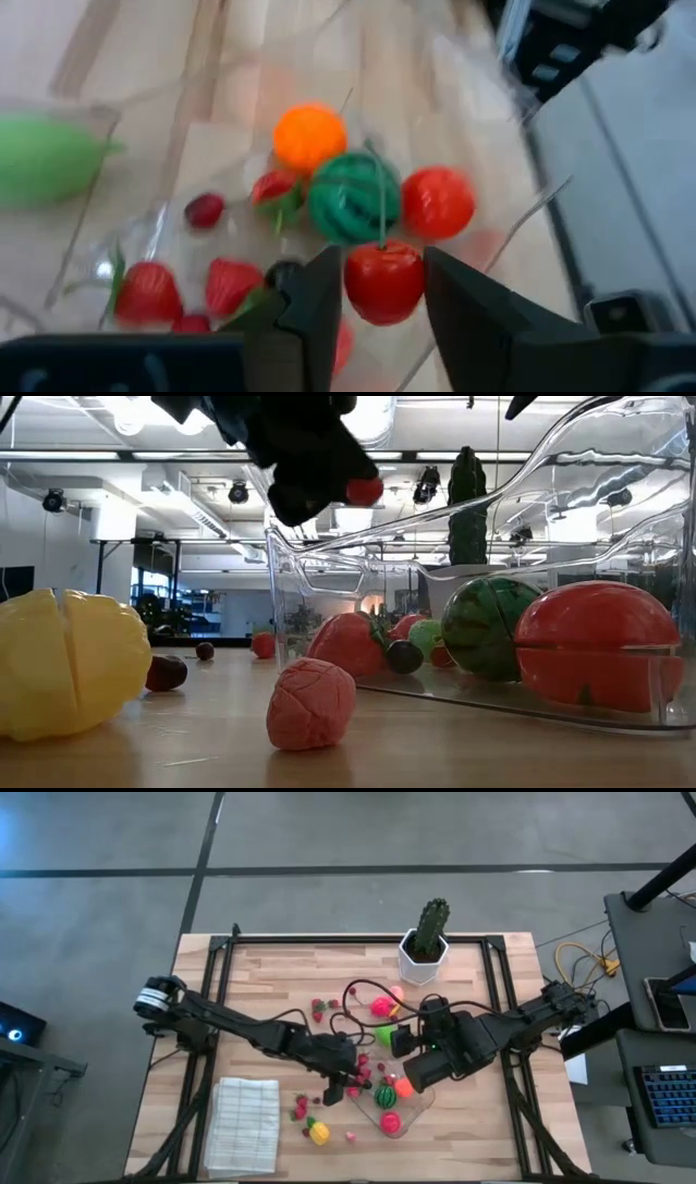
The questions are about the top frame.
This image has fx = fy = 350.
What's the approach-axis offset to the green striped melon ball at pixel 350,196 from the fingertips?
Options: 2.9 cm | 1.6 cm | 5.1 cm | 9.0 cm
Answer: 9.0 cm
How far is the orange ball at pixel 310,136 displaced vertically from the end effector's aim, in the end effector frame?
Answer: 1.6 cm up.
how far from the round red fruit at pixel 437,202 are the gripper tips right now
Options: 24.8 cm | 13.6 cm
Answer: 13.6 cm
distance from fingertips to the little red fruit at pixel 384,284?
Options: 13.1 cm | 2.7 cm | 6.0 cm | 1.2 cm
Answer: 1.2 cm
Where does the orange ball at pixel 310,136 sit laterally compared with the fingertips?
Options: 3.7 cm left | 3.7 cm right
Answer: 3.7 cm left
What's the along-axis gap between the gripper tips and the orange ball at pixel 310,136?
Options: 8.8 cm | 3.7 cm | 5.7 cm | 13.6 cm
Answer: 13.6 cm
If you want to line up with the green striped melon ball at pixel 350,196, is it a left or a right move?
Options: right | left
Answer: left
